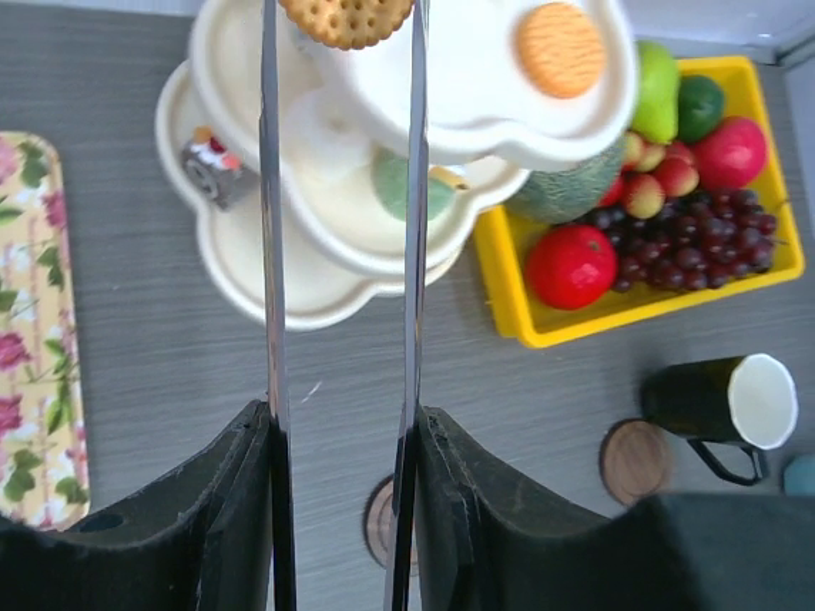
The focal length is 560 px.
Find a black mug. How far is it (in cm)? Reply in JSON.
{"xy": [737, 402], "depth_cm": 48.2}
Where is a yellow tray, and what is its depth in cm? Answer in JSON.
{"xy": [503, 235], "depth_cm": 47.8}
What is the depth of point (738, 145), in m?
0.568
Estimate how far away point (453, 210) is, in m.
0.377
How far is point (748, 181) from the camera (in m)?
0.588
